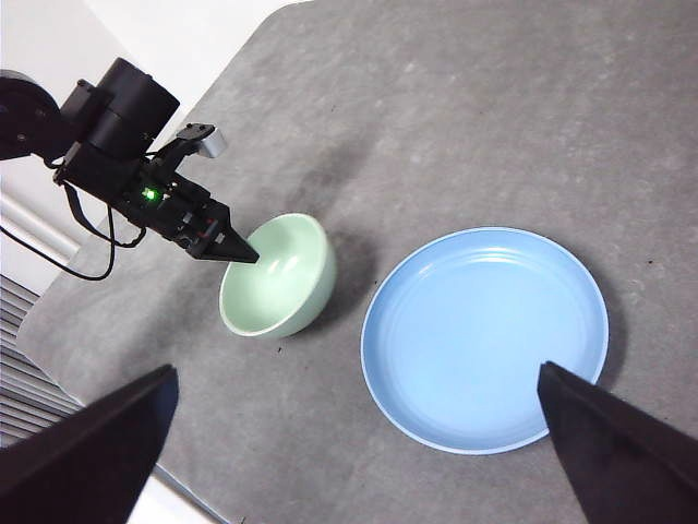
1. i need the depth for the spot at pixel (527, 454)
36 cm
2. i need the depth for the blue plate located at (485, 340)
41 cm
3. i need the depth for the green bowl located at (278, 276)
53 cm
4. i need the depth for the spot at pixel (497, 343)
40 cm
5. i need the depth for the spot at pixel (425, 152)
57 cm
